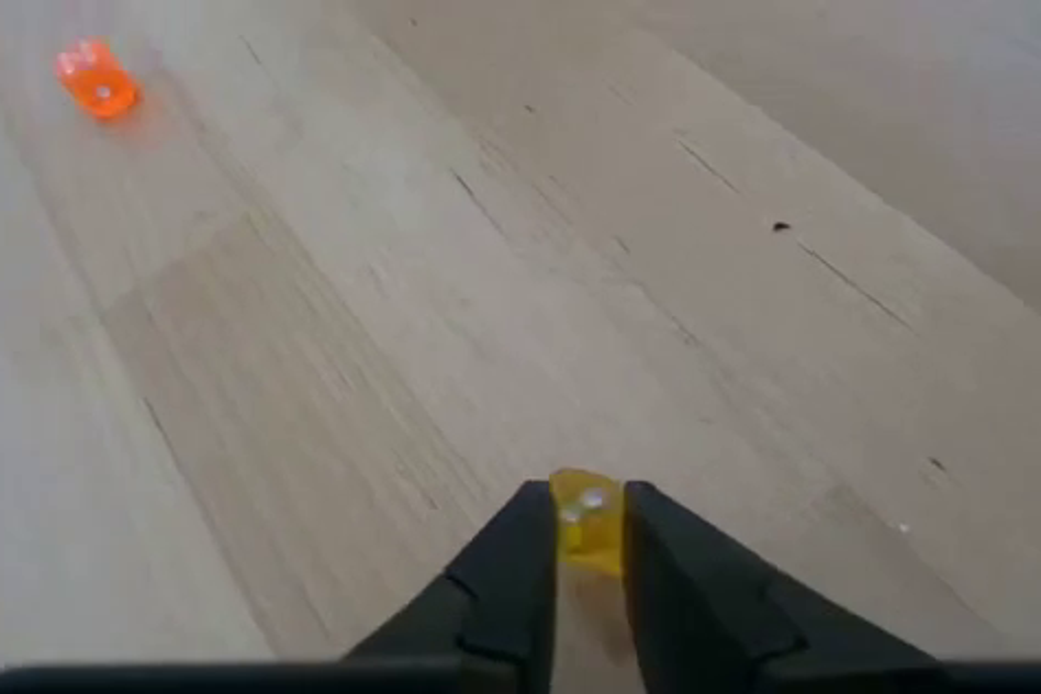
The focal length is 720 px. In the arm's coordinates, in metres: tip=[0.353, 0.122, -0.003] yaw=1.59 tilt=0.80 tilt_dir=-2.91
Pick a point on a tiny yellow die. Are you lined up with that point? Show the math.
Tiny yellow die: at (583, 510)
Spot straight below the gripper: (601, 517)
Gap right in the picture: about -0.003 m
Gap up in the picture: about 0.001 m
Picture right, in the arm's axes = (cos(yaw), sin(yaw)) = (cos(1.59), sin(1.59)) = (-0.019, 1.000)
Picture up, in the arm's axes = (-sin(yaw), cos(yaw)) = (-1.000, -0.019)
Move = gap right * picture right + gap up * picture up = -0.003 * (-0.019, 1.000) + 0.001 * (-1.000, -0.019) = (-0.001, -0.003) m
Target = tip + move = (0.353, 0.122) + (-0.001, -0.003) = (0.352, 0.119) m
Distance to move = sqrt((-0.001)^2 + (-0.003)^2) = 0.003 m
Lined up (within 0.02 m)? 0.003 < 0.02, so yes
